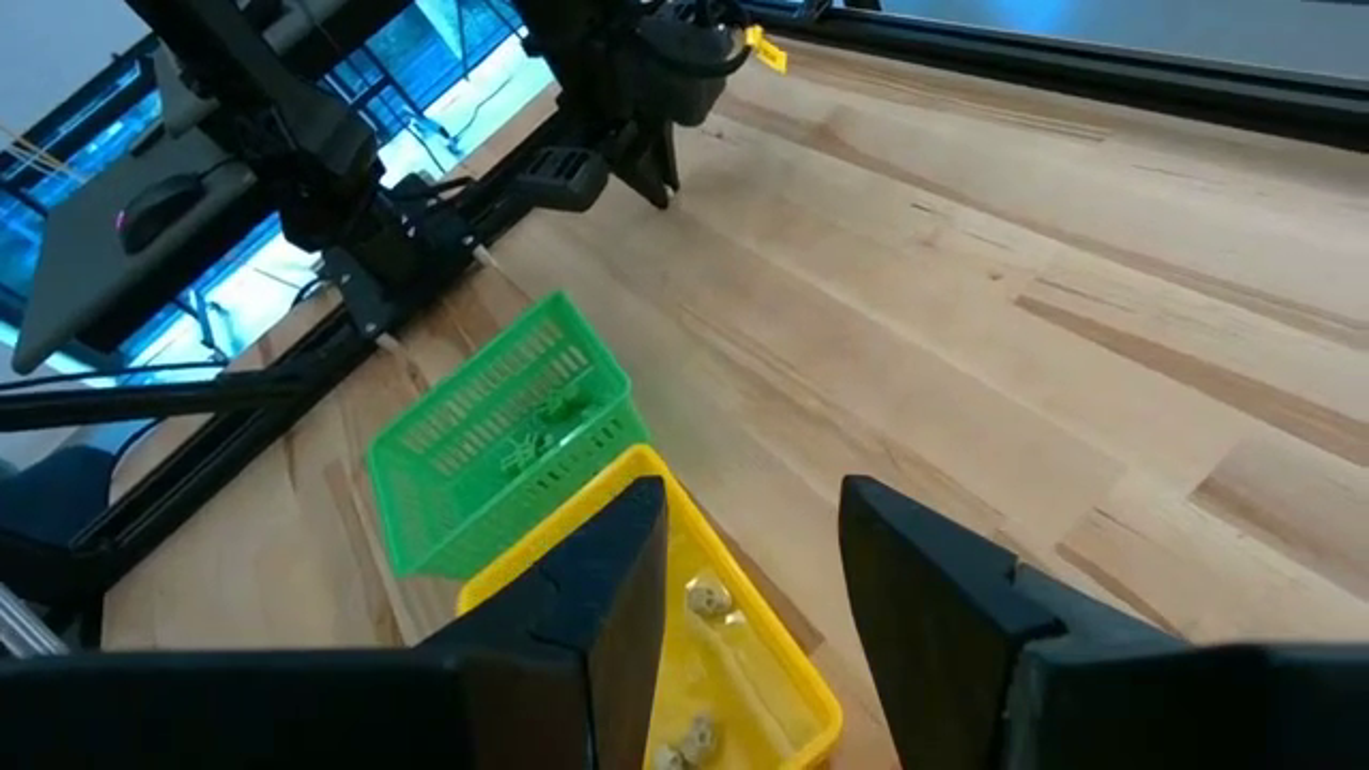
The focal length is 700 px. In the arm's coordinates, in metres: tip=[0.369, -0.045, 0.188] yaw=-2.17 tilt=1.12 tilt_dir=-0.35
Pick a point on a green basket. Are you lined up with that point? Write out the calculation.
Green basket: at (525, 424)
Where the gripper would land if it went straight down: (984, 756)
Offset right in the image ≈ -0.223 m
Offset up in the image ≈ 0.205 m
Image right, in the arm's axes = (cos(yaw), sin(yaw)) = (cos(-2.17), sin(-2.17)) = (-0.564, -0.826)
Image up, in the arm's axes = (-sin(yaw), cos(yaw)) = (0.826, -0.564)
Move = offset right × image right + offset up × image up = -0.223 × (-0.564, -0.826) + 0.205 × (0.826, -0.564) = (0.295, 0.069) m
New position = tip + move = (0.369, -0.045) + (0.295, 0.069) = (0.664, 0.024) m
Length of the move = √(0.295² + 0.069²) = 0.303 m
Lined up (within 0.02 m)? 0.303 ≥ 0.02, so no
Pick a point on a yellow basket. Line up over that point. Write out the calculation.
Yellow basket: at (739, 674)
Where the gripper would land if it went straight down: (984, 756)
Offset right in the image ≈ -0.090 m
Offset up in the image ≈ 0.039 m
Image right, in the arm's axes = (cos(yaw), sin(yaw)) = (cos(-2.17), sin(-2.17)) = (-0.564, -0.826)
Image up, in the arm's axes = (-sin(yaw), cos(yaw)) = (0.826, -0.564)
Move = offset right × image right + offset up × image up = -0.090 × (-0.564, -0.826) + 0.039 × (0.826, -0.564) = (0.083, 0.052) m
New position = tip + move = (0.369, -0.045) + (0.083, 0.052) = (0.452, 0.007) m
Length of the move = √(0.083² + 0.052²) = 0.098 m
Lined up before moving (within 0.02 m)? 0.098 ≥ 0.02, so no
